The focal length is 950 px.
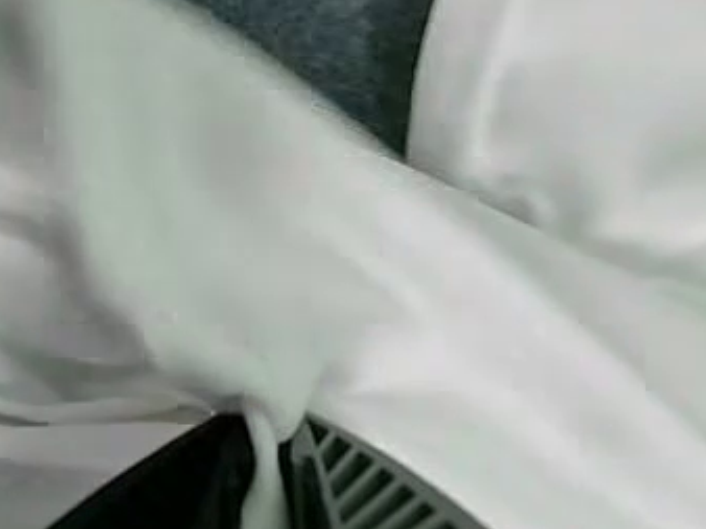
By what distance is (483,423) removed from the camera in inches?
6.67

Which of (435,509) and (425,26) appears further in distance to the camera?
(425,26)

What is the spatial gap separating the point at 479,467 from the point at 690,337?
0.04m

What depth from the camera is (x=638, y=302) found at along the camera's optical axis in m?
0.17

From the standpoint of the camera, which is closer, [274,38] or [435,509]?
[435,509]

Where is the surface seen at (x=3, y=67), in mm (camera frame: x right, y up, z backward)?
(-62, 35, -165)

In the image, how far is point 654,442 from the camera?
172 millimetres

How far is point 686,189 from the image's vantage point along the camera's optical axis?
17.3 cm

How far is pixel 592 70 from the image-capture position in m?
0.17

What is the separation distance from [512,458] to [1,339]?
0.10 meters

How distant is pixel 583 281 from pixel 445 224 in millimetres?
28

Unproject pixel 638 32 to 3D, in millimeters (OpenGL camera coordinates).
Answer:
(50, 41, -173)

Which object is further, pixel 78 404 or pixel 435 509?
pixel 78 404

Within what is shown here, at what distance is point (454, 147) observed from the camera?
6.88 inches

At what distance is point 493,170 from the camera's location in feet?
0.57

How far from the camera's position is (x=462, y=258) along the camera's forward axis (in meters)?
0.16

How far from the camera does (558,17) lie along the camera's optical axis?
172 mm

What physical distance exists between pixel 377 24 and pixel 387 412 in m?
0.08

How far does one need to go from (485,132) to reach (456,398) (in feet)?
0.16

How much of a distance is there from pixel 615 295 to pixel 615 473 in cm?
3.2

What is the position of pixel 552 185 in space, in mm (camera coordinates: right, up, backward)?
(36, 14, -174)
